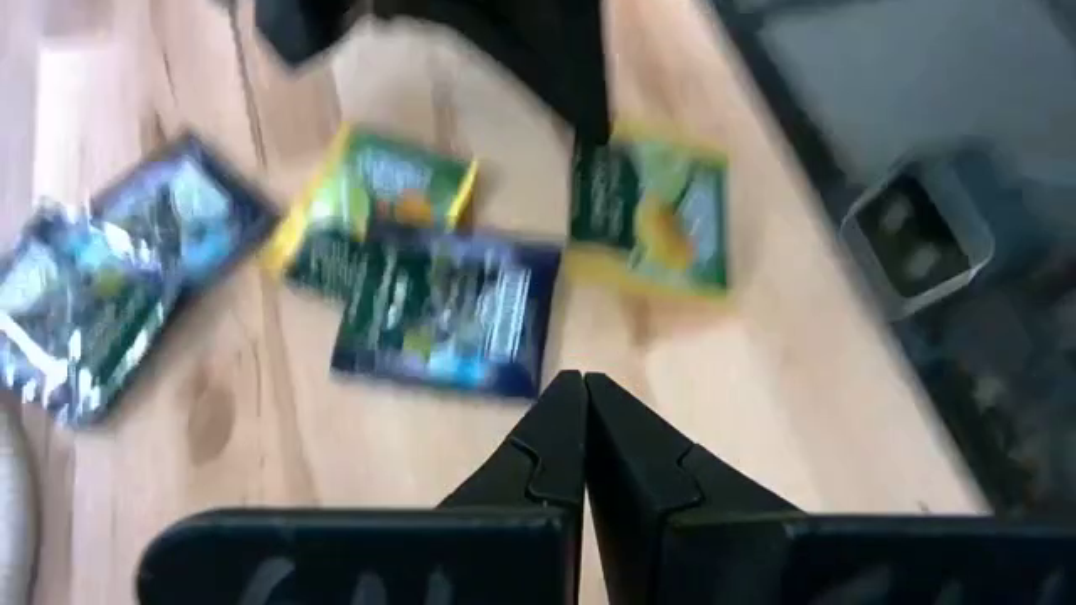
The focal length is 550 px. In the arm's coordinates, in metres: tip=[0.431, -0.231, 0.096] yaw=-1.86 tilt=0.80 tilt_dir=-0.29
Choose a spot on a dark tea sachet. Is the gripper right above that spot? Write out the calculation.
Dark tea sachet: pixel (449, 301)
Where the gripper would land: (573, 468)
Gap right in the image: about -0.044 m
Gap up in the image: about 0.058 m
Image right, in the arm's axes = (cos(yaw), sin(yaw)) = (cos(-1.86), sin(-1.86)) = (-0.285, -0.958)
Image up, in the arm's axes = (-sin(yaw), cos(yaw)) = (0.958, -0.285)
Move = gap right * image right + gap up * image up = -0.044 * (-0.285, -0.958) + 0.058 * (0.958, -0.285) = (0.068, 0.026) m
Goal = tip + move = (0.431, -0.231) + (0.068, 0.026) = (0.499, -0.205) m
Distance to move = sqrt(0.068^2 + 0.026^2) = 0.073 m
Lined up (within 0.02 m)? 0.073 >= 0.02, so no
